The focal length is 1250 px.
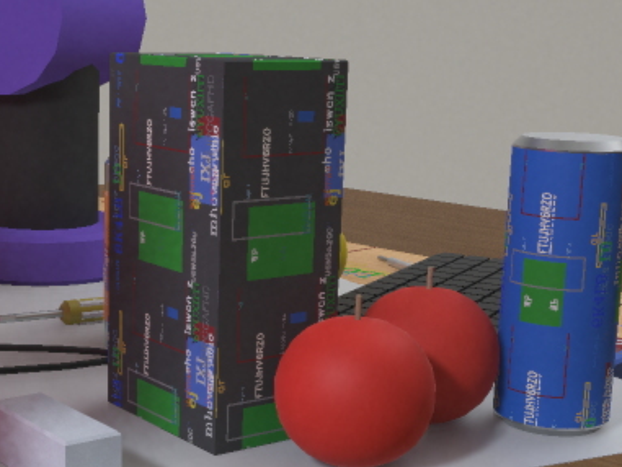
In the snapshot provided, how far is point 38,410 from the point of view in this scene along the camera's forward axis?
19.59 inches

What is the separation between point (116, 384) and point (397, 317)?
0.137 metres

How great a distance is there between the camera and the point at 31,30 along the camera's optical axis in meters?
0.821

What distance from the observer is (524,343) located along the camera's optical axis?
1.880 ft

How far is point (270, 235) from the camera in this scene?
20.81 inches

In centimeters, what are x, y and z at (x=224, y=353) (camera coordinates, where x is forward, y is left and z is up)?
(52.2, 3.6, -5.0)

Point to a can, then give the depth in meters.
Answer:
[562,281], 0.562 meters

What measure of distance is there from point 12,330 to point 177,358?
216 mm

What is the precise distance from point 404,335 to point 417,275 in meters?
0.340

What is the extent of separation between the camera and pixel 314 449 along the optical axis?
506 millimetres

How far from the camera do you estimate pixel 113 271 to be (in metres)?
0.581

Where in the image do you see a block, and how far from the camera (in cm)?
(56, 446), 46.6 cm

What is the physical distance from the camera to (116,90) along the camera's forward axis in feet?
1.856

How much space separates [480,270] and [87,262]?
27.2 centimetres

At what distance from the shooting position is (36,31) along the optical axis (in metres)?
0.820

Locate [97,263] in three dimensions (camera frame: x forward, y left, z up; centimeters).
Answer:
(86.2, 14.9, -2.1)
